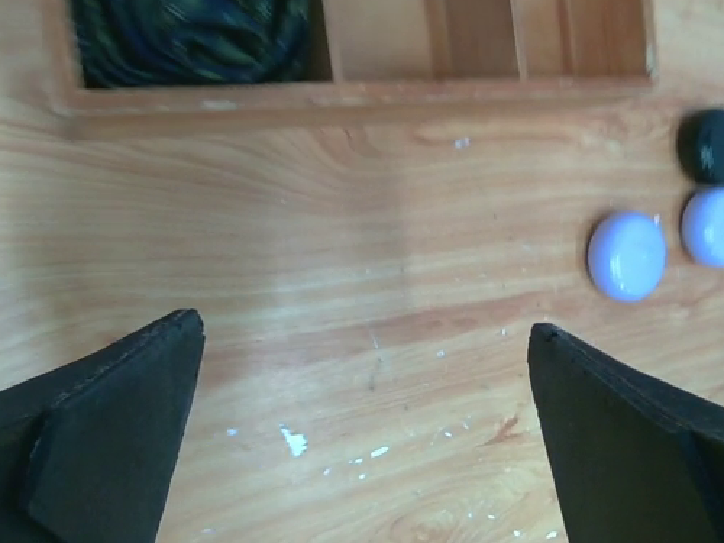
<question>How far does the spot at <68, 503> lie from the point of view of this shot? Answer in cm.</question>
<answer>Estimated at 8.6 centimeters.</answer>
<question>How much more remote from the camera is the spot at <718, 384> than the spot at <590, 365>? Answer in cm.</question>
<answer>Depth difference is 26.6 centimeters.</answer>
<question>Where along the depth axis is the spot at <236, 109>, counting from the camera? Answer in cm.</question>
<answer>The spot at <236, 109> sits about 17.9 centimeters away.</answer>
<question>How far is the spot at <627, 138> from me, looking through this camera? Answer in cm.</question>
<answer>32.9 centimeters.</answer>
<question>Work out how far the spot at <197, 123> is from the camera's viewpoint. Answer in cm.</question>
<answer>It's about 20.2 centimeters away.</answer>
